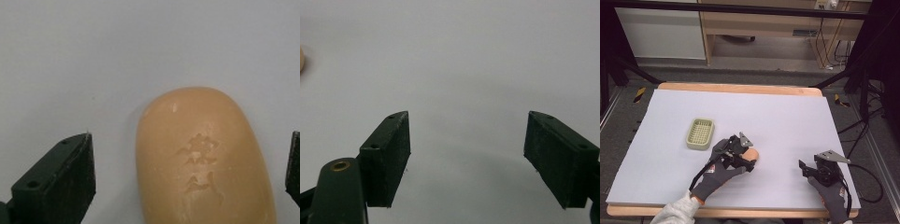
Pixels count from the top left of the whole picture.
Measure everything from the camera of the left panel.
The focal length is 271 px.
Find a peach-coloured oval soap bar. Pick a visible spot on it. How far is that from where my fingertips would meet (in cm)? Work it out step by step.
Where the fingertips would meet: pixel (186, 151), depth ≈ 11.4 cm
Peach-coloured oval soap bar: pixel (207, 183), depth ≈ 11.3 cm
Ahead = object depth − fingertip depth = 11.3 − 11.4 = -0.1 cm
Right of the fingertips ≈ 0.9 cm
Down from the fingertips ≈ 1.3 cm
Distance = √(ahead² + right² + down²) = √((-0.1)² + 0.9² + 1.3²) = 1.6 cm
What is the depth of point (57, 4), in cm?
18.9
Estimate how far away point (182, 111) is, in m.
0.129
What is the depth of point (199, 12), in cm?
17.7
